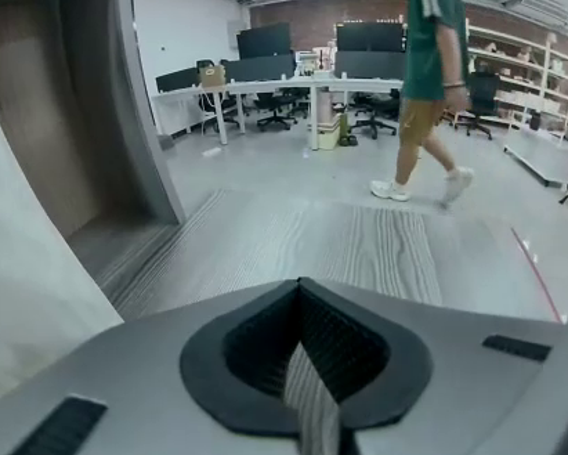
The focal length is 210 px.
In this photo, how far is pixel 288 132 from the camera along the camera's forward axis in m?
2.622

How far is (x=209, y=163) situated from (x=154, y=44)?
2.081 m

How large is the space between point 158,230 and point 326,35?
15.155 feet

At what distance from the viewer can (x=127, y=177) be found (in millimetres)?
215

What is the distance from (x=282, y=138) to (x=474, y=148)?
250.9 centimetres

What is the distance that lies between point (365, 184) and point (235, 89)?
1.670m

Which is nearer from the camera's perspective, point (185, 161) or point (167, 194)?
point (167, 194)

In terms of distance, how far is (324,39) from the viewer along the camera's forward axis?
2.952m

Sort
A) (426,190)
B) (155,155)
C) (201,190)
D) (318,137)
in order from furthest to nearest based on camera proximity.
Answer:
(318,137) > (201,190) > (426,190) > (155,155)

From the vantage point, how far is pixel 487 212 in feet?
3.673

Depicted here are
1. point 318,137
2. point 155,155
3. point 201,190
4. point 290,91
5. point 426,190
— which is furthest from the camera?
point 290,91

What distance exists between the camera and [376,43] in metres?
1.249

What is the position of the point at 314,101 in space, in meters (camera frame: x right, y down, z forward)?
(0.287, -1.201, 1.748)

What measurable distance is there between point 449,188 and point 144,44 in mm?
3788

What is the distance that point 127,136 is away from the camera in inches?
6.86

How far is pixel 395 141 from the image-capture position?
2.153 metres

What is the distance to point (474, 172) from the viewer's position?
1.511 m

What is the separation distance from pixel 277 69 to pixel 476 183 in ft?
7.076

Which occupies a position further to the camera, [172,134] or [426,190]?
[172,134]

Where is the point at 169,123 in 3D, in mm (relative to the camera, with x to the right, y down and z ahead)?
(-1742, -1464, 2646)

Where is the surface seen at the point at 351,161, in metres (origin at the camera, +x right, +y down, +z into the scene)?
(0.648, -0.620, 1.851)

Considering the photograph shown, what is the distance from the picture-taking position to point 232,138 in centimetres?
258.9

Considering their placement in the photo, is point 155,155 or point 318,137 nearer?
point 155,155
